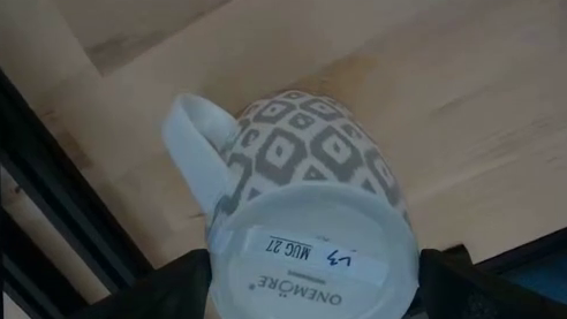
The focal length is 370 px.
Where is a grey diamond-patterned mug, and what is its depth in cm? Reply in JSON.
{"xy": [309, 211], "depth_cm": 10.1}
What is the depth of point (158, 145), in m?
0.197
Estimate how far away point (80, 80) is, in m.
0.183
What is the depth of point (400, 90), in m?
0.185
